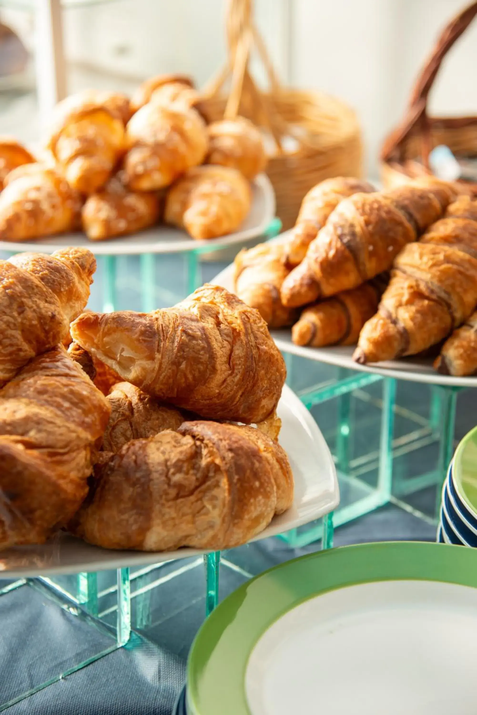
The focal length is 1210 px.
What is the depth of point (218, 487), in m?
0.694
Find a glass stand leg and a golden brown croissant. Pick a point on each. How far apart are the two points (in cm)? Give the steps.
Glass stand leg: pixel (445, 434), depth ≈ 96.5 cm
Golden brown croissant: pixel (187, 490), depth ≈ 69.2 cm
Gap in the image plane ≈ 19.4 cm
Depth gap = 96.5 - 69.2 = 27.3 cm
Distance = √(gap in the image plane² + depth gap²) = √(19.4² + 27.3²) = 33.5 cm
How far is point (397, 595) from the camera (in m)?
0.684
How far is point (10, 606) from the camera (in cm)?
81.8
